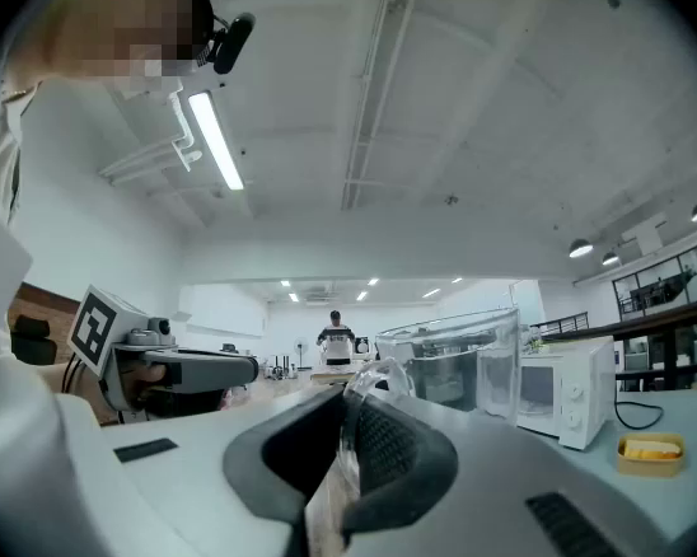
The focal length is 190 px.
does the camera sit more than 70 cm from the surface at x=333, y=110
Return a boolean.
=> True
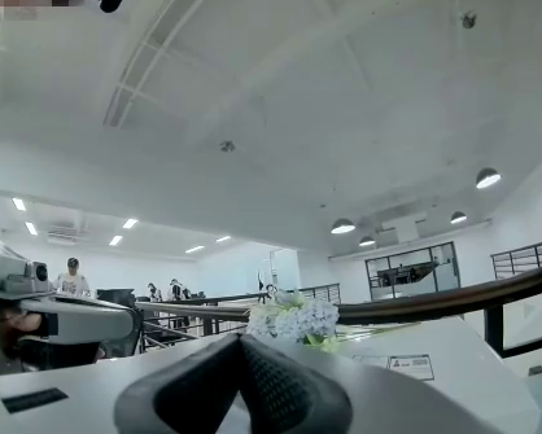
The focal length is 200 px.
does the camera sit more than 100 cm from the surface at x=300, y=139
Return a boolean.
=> True
